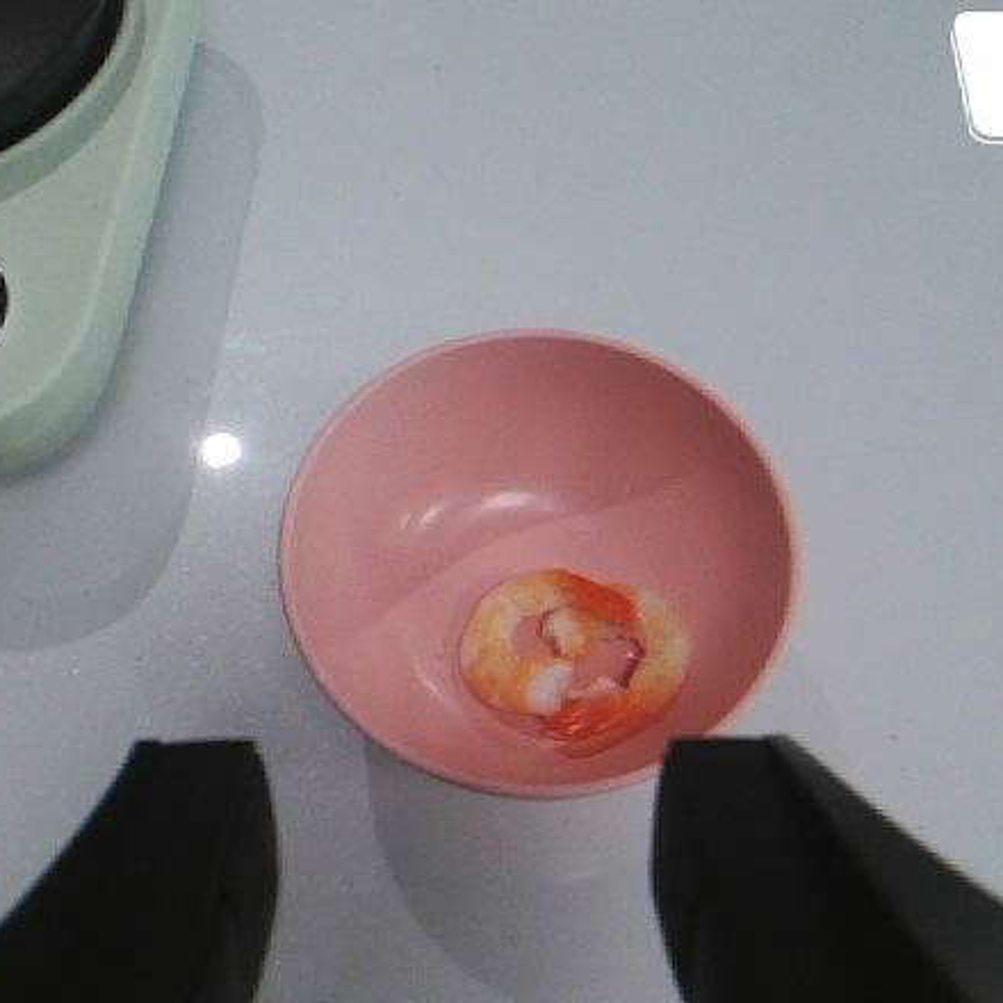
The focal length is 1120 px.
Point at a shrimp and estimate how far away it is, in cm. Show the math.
Pixel: (518, 682)
Opposite edges: (483, 701), (584, 577)
Size in pixels = sqrt((584 - 483)**2 + (701 - 577)**2) = 160 px
True size ~ 4.7 cm
Depth = focal length * true size / size in pixels = 1120 * 4.7 / 160 = 32.9 cm
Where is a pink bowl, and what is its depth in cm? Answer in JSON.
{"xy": [507, 454], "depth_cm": 34.2}
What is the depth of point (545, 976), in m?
0.30
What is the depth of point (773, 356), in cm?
38.9
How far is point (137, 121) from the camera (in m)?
0.37
